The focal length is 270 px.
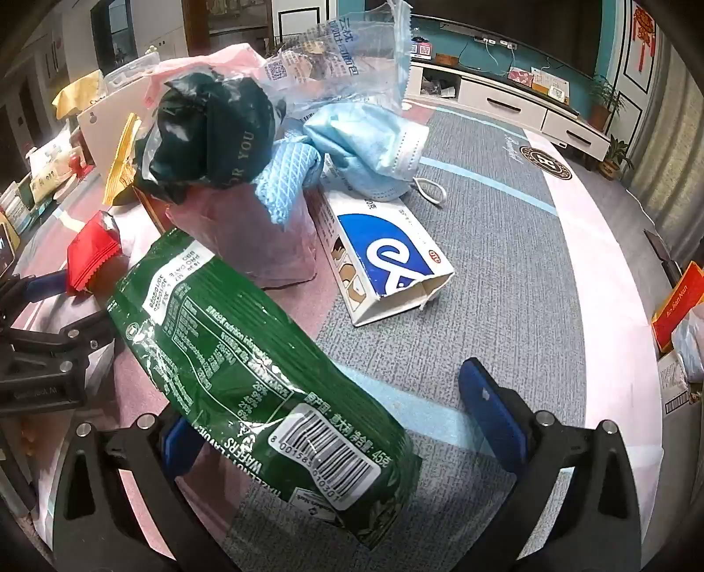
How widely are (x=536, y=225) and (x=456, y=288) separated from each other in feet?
0.370

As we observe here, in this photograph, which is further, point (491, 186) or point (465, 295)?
point (491, 186)

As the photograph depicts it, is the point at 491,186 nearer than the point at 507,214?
No

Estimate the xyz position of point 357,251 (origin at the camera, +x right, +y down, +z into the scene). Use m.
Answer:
(0.004, -0.017, 0.129)

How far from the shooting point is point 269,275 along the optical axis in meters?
0.133

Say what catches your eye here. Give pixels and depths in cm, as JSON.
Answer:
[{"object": "green wafer pack", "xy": [260, 374], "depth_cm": 6.2}, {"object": "dark crumpled bag", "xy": [207, 132], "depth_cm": 6.6}, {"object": "blue-white box", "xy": [383, 255], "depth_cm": 12.7}]

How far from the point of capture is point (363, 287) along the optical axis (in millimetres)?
123

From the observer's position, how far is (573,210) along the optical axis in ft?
0.653

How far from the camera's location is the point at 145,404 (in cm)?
9.8

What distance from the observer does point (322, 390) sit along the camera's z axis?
0.066 m

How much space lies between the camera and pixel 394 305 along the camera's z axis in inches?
4.82

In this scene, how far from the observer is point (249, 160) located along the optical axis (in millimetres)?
83

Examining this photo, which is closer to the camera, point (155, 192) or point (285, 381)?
point (285, 381)

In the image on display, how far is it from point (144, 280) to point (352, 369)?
91mm

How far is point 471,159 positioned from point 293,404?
0.910 feet

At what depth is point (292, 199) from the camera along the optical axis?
0.092 meters

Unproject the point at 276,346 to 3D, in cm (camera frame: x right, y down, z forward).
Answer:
(-1.9, 1.6, 6.7)
